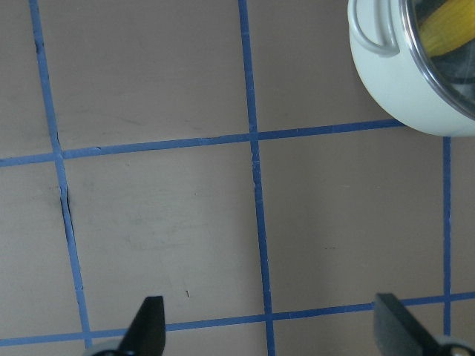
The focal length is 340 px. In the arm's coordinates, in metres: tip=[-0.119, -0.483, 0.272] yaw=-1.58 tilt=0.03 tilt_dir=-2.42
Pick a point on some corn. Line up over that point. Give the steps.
Corn: at (449, 27)
Spot straight below the gripper: (245, 197)
Error right in the image ≈ 0.196 m
Error up in the image ≈ 0.179 m
Image right, in the arm's axes = (cos(yaw), sin(yaw)) = (cos(-1.58), sin(-1.58)) = (-0.009, -1.000)
Image up, in the arm's axes = (-sin(yaw), cos(yaw)) = (1.000, -0.009)
Move = error right × image right + error up × image up = 0.196 × (-0.009, -1.000) + 0.179 × (1.000, -0.009) = (0.177, -0.198) m
New position = tip + move = (-0.119, -0.483) + (0.177, -0.198) = (0.058, -0.681) m
Distance to move = √(0.177² + (-0.198)²) = 0.266 m
Lined up before the move (within 0.02 m)? 0.266 ≥ 0.02, so no
